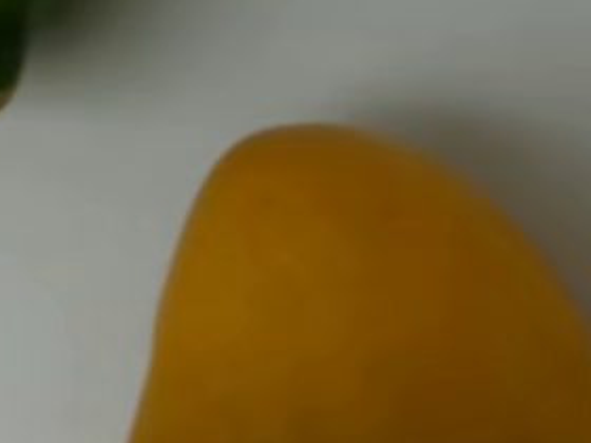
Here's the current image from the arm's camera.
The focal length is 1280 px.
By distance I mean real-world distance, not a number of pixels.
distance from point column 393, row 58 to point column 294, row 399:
7 cm
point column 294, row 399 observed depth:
14 cm
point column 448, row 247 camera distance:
15 cm
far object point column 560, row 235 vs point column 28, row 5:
point column 560, row 235
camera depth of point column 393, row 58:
19 cm
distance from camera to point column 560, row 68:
18 cm
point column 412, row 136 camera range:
19 cm
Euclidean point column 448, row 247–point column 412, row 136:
4 cm
